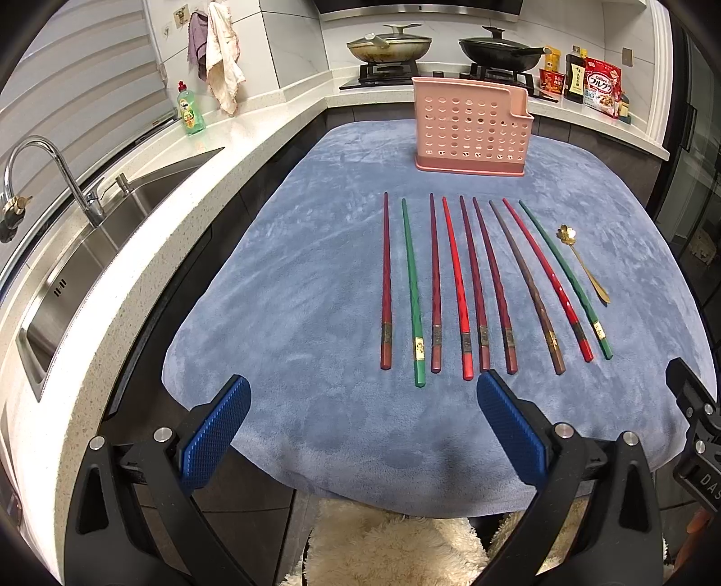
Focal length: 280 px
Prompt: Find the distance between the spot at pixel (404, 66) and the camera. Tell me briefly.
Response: About 78.3 cm.

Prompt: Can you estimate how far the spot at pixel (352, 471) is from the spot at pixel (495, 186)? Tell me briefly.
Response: The distance is about 39.8 cm.

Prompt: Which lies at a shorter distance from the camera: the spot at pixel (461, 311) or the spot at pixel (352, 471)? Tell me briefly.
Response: The closer one is the spot at pixel (352, 471).

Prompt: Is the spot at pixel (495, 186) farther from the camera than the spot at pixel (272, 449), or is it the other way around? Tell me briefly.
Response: That's the spot at pixel (495, 186).

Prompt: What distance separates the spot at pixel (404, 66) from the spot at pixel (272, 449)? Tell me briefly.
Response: Looks like 117.0 cm.

